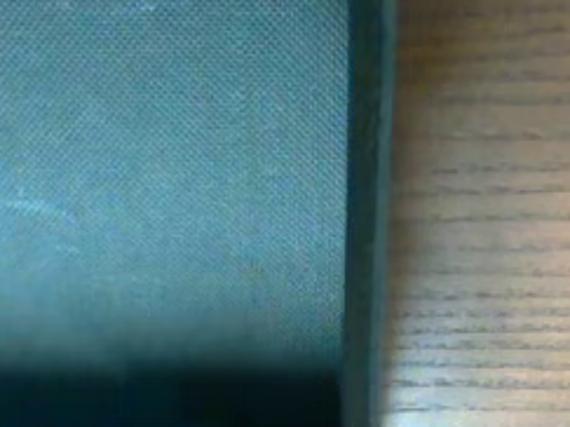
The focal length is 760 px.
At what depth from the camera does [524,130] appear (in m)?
0.128

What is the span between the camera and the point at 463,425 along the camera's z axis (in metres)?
0.155

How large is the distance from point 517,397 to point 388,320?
33 millimetres

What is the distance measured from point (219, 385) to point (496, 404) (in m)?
0.057

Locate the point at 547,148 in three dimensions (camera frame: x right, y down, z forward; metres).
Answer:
(0.045, -0.011, 0.129)

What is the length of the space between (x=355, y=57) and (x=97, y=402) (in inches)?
3.45

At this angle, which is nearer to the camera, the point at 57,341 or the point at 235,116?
the point at 235,116

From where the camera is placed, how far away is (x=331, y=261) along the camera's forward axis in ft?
0.458

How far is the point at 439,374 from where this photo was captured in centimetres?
15.0

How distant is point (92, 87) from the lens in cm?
13.2

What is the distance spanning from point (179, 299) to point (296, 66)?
5.0 centimetres

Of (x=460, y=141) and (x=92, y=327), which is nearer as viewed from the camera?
(x=460, y=141)

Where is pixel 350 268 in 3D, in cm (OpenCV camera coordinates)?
(1.2, 1.0, 13.9)

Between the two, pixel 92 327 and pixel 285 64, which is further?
pixel 92 327

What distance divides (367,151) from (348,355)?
41mm

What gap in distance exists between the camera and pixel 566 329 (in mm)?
144

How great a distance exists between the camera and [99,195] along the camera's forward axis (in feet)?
0.458

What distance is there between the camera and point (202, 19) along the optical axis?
0.126 metres

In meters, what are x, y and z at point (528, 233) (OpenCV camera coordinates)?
(0.045, 0.004, 0.136)

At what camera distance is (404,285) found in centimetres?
14.2
